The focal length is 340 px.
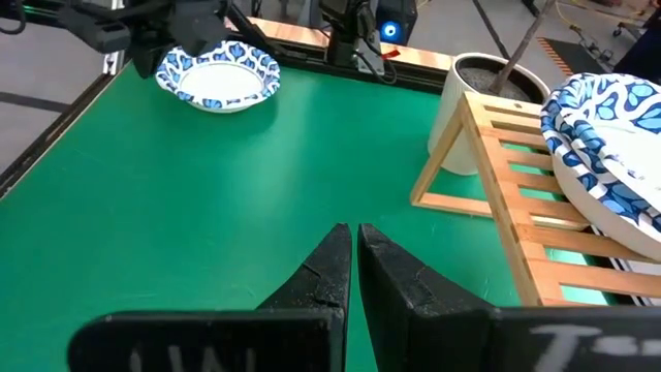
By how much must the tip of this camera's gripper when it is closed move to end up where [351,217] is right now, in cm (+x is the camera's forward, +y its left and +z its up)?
(31.0, -1.9, -2.0)

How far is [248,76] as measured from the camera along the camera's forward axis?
1.872 ft

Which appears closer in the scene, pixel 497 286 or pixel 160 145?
pixel 497 286

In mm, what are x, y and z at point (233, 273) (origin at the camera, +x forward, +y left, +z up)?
(343, 97, -89)

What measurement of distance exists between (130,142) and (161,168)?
6.8cm

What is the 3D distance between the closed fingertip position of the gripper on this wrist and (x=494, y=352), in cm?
7.4

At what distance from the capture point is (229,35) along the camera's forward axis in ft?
2.153

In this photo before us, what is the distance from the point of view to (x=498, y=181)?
0.846 feet

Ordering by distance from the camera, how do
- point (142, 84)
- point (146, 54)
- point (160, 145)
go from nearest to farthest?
point (146, 54)
point (160, 145)
point (142, 84)

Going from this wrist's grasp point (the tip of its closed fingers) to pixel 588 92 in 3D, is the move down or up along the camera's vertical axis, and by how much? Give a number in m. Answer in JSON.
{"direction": "up", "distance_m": 0.093}

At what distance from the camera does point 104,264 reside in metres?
0.327

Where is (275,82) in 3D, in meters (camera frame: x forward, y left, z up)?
(0.529, 0.084, 0.165)

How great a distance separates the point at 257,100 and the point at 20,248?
318 mm

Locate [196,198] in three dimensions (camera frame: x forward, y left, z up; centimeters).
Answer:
(39.8, 15.6, -1.4)

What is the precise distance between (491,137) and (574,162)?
87 millimetres

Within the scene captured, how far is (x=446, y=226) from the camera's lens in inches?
17.12

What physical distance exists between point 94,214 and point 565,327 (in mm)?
430

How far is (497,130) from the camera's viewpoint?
1.006ft

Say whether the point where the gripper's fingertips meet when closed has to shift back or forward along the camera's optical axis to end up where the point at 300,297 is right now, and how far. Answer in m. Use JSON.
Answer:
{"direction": "back", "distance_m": 0.047}

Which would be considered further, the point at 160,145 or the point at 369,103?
the point at 369,103

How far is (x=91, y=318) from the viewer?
29.2cm

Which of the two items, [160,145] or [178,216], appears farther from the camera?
[160,145]

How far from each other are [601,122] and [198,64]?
553mm

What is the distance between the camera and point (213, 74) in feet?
1.847

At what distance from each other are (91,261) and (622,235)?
1.423ft

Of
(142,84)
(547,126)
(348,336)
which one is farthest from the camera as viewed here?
(142,84)

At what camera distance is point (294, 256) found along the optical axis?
0.369m
